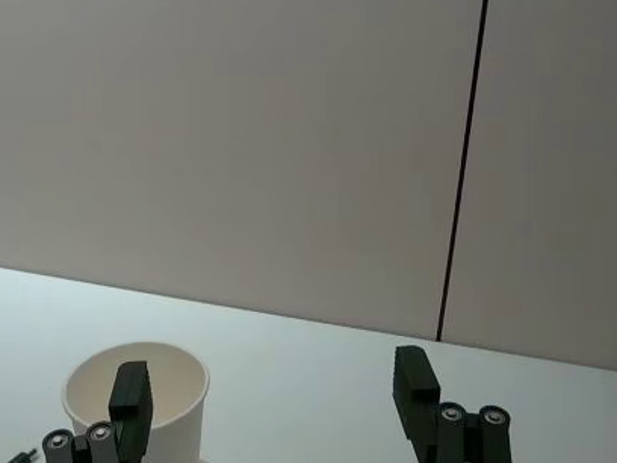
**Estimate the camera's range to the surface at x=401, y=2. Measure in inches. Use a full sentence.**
The distance between the camera and the surface at x=401, y=2 comes out to 19.4 in.

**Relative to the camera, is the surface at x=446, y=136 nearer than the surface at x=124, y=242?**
Yep

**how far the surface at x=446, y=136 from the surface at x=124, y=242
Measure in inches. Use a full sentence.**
The actual distance between the surface at x=446, y=136 and the surface at x=124, y=242 is close to 14.4 in.

